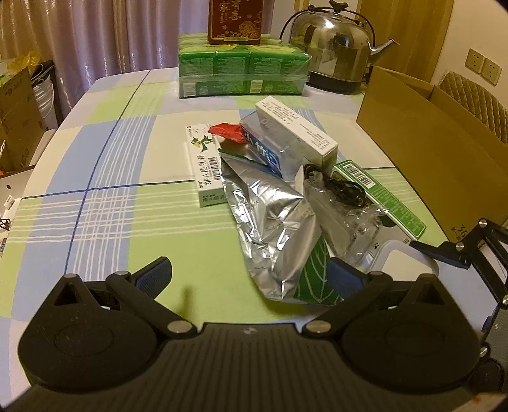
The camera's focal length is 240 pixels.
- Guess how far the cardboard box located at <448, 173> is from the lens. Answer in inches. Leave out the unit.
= 9.0
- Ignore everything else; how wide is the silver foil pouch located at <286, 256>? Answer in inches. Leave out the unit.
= 2.6
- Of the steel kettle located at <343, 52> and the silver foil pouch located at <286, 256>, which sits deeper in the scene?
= steel kettle
